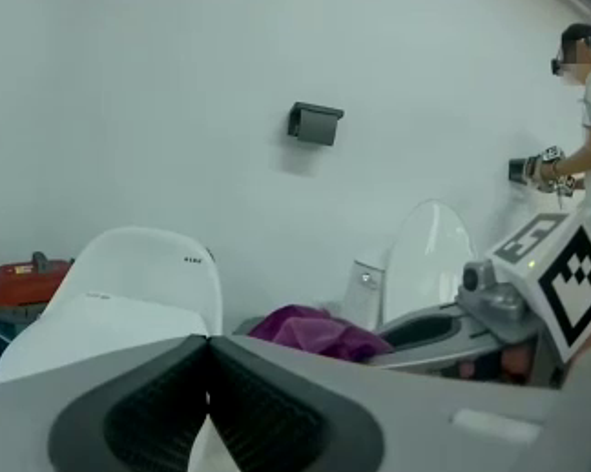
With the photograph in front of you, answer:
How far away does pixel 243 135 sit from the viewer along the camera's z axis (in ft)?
3.219

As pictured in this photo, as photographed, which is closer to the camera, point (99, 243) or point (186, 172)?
point (99, 243)

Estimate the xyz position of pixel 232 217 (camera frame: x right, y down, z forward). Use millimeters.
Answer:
(-234, -68, 1021)

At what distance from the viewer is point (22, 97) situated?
0.590m

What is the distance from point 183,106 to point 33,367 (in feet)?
3.147

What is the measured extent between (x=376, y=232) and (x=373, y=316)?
1.433 feet

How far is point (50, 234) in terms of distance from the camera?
2.815 ft

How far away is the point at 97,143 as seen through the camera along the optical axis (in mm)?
853

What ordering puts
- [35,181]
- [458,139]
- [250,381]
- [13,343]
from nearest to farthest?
[250,381] → [13,343] → [35,181] → [458,139]

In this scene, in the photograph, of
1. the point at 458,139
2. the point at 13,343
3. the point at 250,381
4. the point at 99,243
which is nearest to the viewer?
the point at 250,381

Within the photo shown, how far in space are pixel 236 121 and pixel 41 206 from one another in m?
0.924

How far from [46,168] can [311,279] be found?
1.213 m

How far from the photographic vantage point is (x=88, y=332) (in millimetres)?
423

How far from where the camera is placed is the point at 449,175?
3.939 ft

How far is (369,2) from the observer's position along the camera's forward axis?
100.9cm

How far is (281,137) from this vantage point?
101.3 centimetres

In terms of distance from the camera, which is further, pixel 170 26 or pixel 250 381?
pixel 170 26

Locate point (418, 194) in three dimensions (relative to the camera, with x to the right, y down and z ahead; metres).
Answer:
(0.521, -0.165, 1.174)

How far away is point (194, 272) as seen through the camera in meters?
0.685

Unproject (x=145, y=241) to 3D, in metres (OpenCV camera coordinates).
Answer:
(-0.397, 0.022, 0.660)

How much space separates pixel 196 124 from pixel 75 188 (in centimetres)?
57.5

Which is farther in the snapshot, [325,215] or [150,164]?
[325,215]

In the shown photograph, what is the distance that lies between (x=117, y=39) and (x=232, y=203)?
2.834 ft
